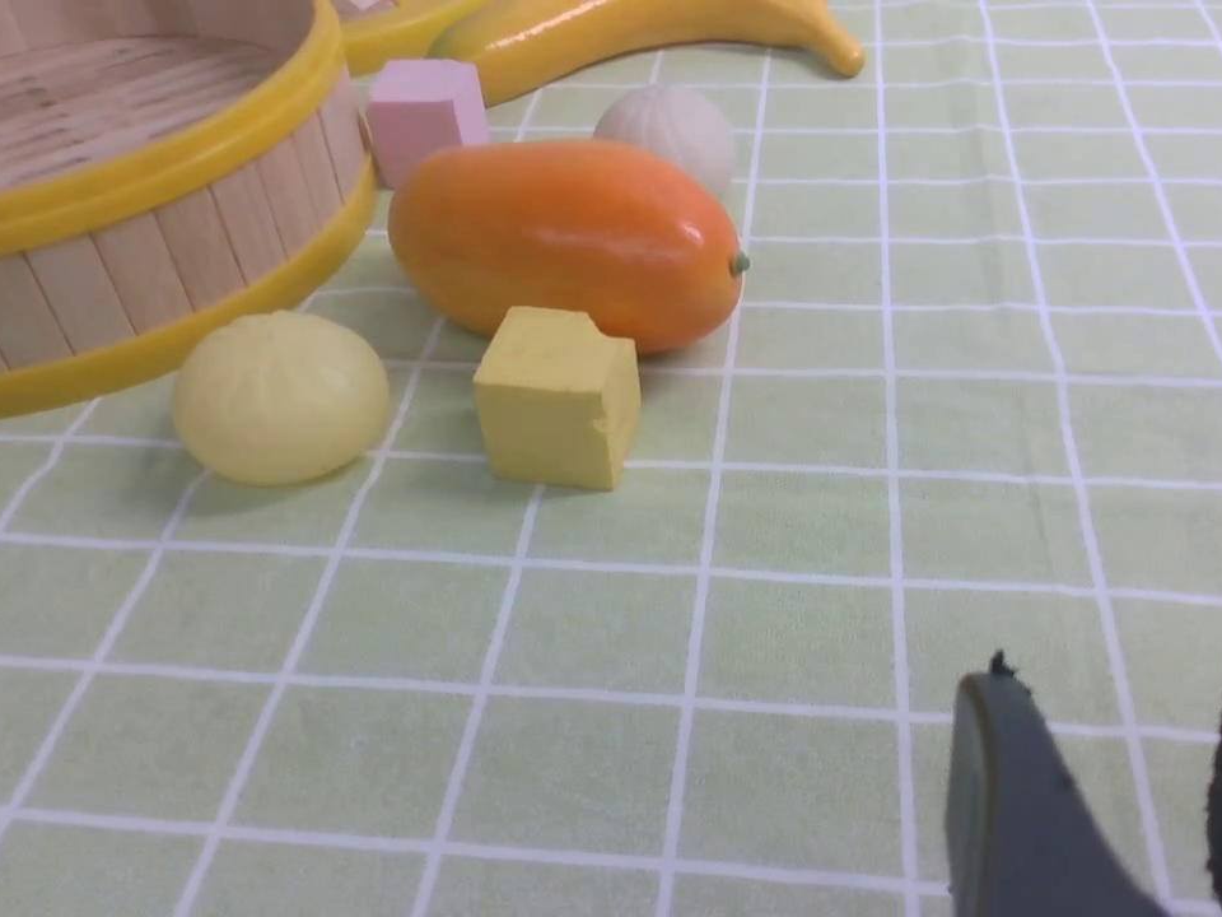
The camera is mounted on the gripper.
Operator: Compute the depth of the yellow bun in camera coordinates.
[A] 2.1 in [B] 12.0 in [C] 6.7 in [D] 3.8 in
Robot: [B]
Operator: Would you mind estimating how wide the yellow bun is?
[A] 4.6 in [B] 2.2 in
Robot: [B]
